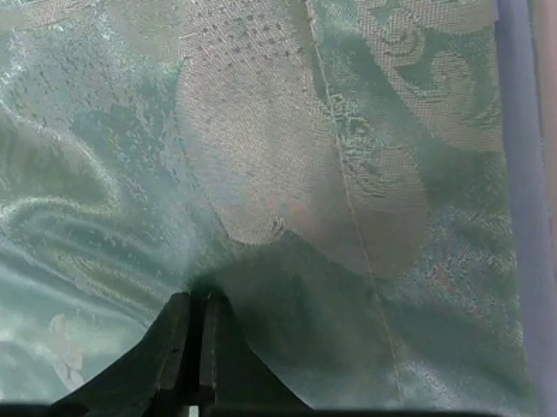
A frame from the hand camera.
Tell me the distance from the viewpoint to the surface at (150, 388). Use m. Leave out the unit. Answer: 0.081
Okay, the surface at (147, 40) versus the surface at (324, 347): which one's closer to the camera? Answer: surface at (147, 40)
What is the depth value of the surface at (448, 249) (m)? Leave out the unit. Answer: 0.110
